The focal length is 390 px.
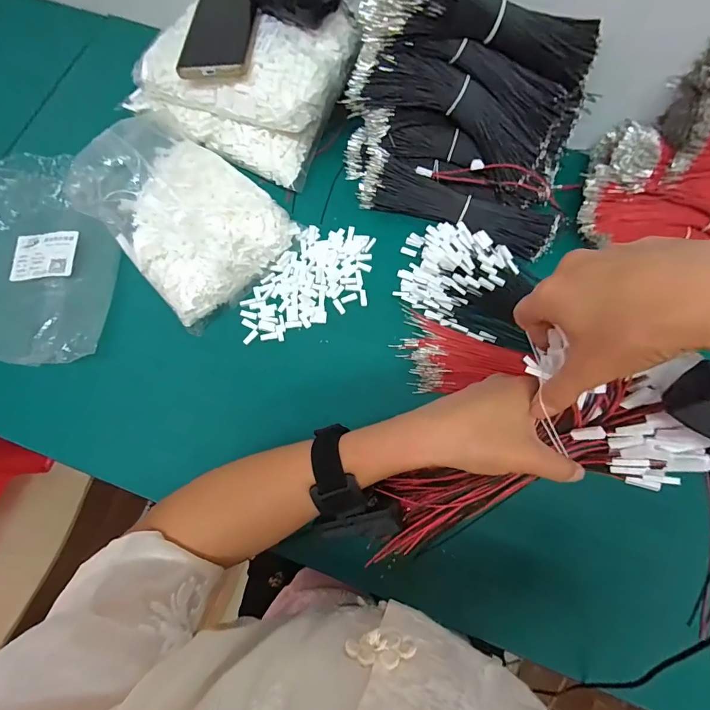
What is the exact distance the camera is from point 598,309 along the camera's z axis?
20.7cm

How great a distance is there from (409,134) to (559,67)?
0.528ft

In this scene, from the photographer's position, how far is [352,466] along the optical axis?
0.272 metres

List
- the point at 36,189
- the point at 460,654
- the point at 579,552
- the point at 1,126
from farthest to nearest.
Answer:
the point at 1,126 → the point at 36,189 → the point at 579,552 → the point at 460,654

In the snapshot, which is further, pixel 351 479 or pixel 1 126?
pixel 1 126

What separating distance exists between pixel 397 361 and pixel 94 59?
87.7cm

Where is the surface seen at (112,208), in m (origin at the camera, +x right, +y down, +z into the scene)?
(-0.271, -0.163, 0.436)

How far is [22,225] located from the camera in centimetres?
48.5

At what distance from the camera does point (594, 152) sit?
0.515m

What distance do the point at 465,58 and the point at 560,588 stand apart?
0.570 metres

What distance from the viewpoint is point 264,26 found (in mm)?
462

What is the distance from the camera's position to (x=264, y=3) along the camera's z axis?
464mm

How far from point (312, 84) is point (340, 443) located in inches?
15.82

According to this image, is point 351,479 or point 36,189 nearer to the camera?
point 351,479

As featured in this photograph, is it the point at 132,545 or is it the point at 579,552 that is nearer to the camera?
the point at 132,545

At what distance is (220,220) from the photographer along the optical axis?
1.464ft

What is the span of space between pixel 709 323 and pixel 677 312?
0.45 inches

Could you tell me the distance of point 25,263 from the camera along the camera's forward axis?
1.488 ft

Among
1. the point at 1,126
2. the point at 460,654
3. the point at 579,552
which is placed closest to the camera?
the point at 460,654

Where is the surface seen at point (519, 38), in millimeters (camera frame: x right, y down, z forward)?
(168, -324, 424)

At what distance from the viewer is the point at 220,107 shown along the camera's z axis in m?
0.469

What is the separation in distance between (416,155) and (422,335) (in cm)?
22.1

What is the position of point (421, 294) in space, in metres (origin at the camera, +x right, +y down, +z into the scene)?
(0.077, -0.069, 0.465)
